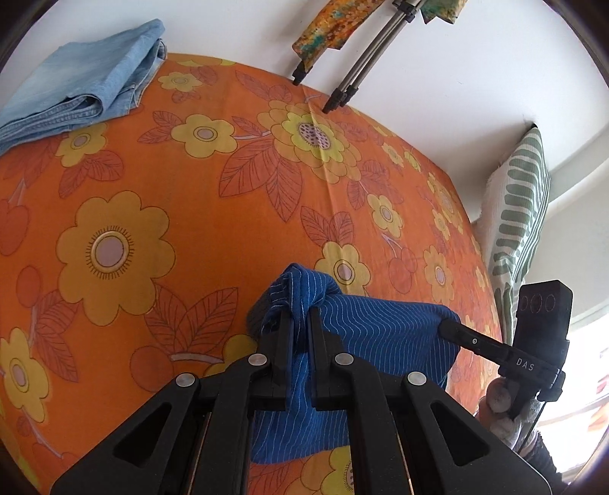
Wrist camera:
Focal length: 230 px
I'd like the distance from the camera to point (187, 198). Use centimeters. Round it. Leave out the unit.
18
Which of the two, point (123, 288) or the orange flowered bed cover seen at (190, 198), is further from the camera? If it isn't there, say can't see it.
orange flowered bed cover seen at (190, 198)
